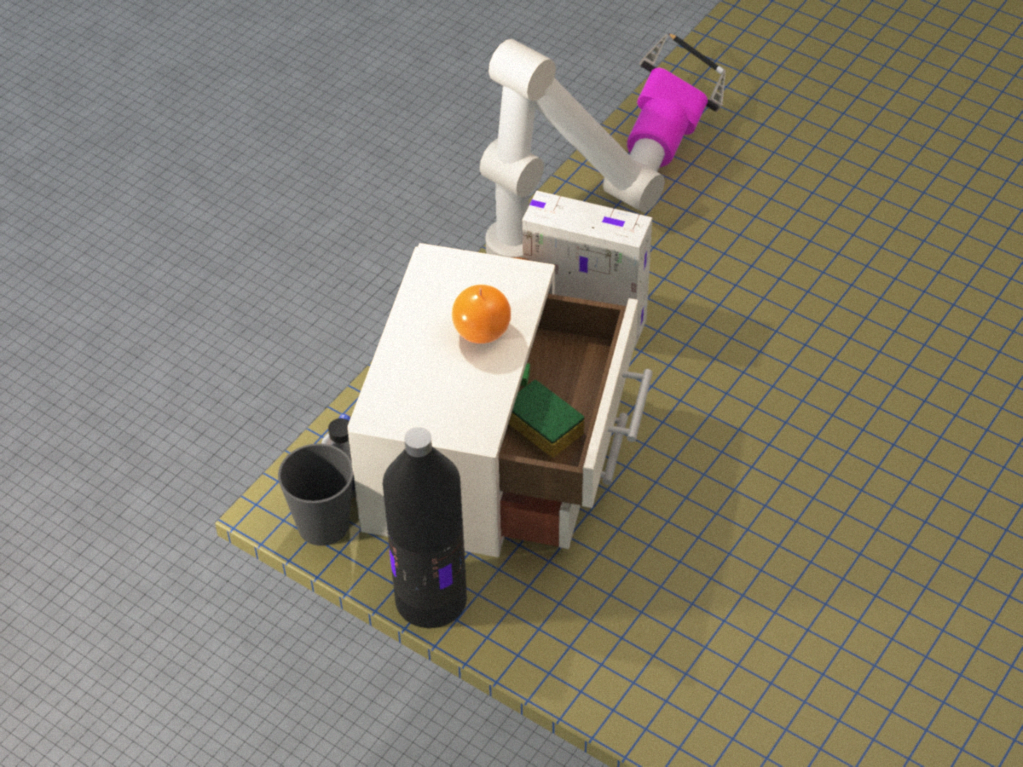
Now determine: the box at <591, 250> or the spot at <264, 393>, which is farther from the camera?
The spot at <264, 393>
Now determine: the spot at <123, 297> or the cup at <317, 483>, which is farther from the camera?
The spot at <123, 297>
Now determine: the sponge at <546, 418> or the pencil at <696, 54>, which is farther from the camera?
The pencil
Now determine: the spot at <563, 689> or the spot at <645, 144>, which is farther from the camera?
The spot at <645, 144>
